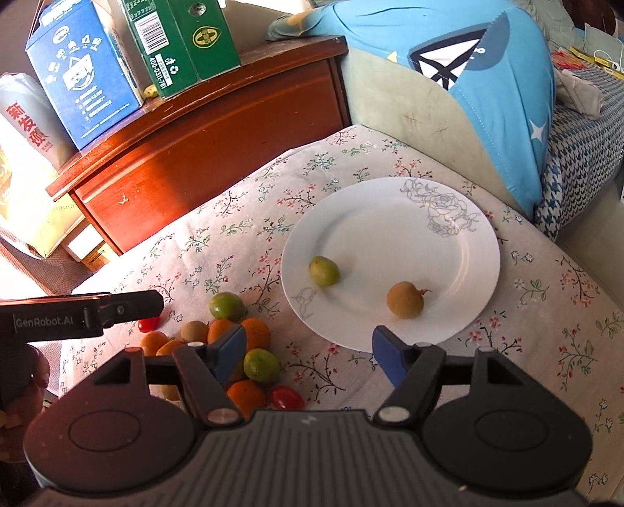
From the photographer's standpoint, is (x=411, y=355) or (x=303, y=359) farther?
(x=303, y=359)

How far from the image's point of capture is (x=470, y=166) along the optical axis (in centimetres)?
27.7

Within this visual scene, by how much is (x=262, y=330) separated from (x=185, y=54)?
1.089ft

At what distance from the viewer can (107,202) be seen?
13.80 inches

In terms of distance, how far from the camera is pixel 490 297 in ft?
0.63

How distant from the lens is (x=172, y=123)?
1.081ft

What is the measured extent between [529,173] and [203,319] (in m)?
0.36

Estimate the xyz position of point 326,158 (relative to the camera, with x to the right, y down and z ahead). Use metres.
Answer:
(0.027, -0.148, 0.397)

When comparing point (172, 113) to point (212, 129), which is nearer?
point (172, 113)

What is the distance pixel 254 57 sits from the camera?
35.6 cm

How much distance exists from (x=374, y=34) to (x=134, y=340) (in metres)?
0.47

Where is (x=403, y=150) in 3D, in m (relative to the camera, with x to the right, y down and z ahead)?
(0.126, -0.147, 0.350)

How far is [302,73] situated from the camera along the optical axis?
0.36 m

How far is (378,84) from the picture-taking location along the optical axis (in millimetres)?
341

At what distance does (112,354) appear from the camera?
0.897 ft

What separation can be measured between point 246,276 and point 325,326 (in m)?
0.12

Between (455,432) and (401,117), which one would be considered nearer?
(455,432)

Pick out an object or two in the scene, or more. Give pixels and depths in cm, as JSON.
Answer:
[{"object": "blue cloth", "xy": [488, 78], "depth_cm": 18.6}, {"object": "red-brown wooden cabinet", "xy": [218, 129], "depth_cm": 36.7}, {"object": "small green fruit", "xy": [324, 270], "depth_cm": 24.6}, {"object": "brown fruit", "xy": [405, 299], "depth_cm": 20.3}, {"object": "white plate", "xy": [460, 234], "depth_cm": 24.6}]
